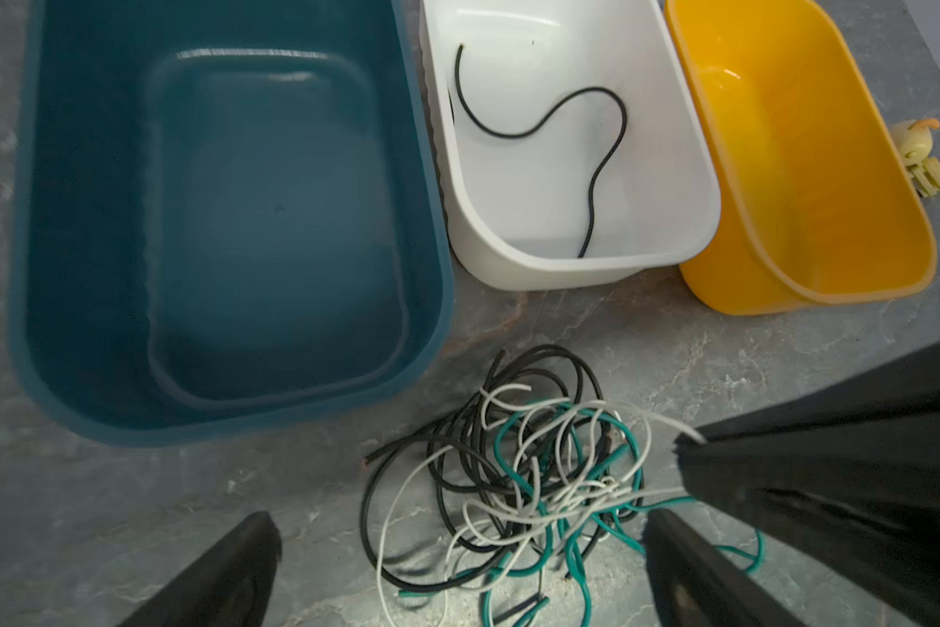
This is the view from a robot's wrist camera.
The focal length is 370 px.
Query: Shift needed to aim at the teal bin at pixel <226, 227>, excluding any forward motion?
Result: Correction is 13 centimeters to the left and 4 centimeters up.
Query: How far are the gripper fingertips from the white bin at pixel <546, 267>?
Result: The fingertips are 13 centimeters from the white bin at pixel <546, 267>.
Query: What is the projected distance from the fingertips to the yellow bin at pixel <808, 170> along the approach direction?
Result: I'd say 27 centimeters.
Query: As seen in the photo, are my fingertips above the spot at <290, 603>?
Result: Yes.
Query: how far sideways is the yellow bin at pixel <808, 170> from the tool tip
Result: That's 30 centimeters to the right.
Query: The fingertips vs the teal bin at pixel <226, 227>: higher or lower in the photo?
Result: In the photo, the fingertips appear lower than the teal bin at pixel <226, 227>.
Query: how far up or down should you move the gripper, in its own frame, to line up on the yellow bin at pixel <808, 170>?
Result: Moving 6 centimeters up aligns it.
